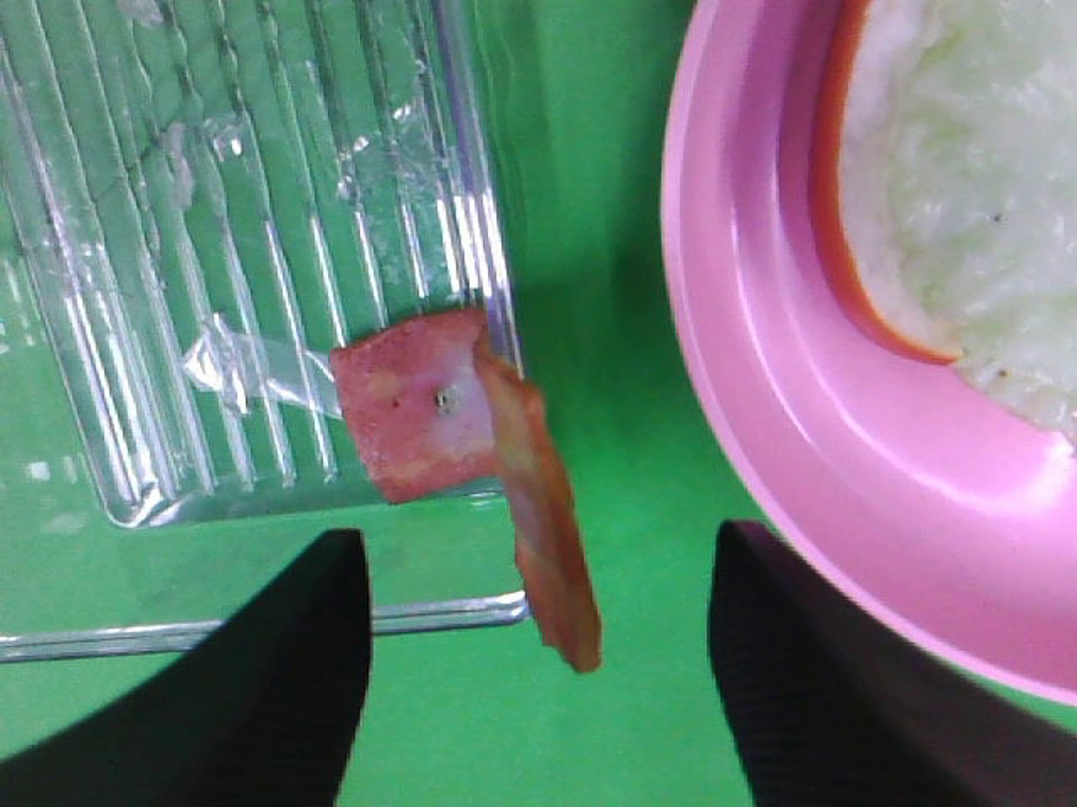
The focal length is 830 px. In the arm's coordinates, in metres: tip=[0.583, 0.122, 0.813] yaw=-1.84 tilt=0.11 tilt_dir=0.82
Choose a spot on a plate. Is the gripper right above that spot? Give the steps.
Plate: at (929, 503)
Spot straight below the gripper: (535, 582)
Error right in the image: about 0.081 m
Error up in the image: about -0.015 m (measured in the arm's xy plane; from this camera angle, the point appears above the landing spot)
Image right, in the arm's axes = (cos(yaw), sin(yaw)) = (cos(-1.84), sin(-1.84)) = (-0.266, -0.964)
Image up, in the arm's axes = (-sin(yaw), cos(yaw)) = (0.964, -0.266)
Move = error right * image right + error up * image up = 0.081 * (-0.266, -0.964) + (-0.015) * (0.964, -0.266) = (-0.036, -0.074) m
Goal = tip + move = (0.583, 0.122) + (-0.036, -0.074) = (0.547, 0.048) m
Length of the move = sqrt((-0.036)^2 + (-0.074)^2) = 0.082 m
Lined up (within 0.02 m)? 0.082 >= 0.02, so no
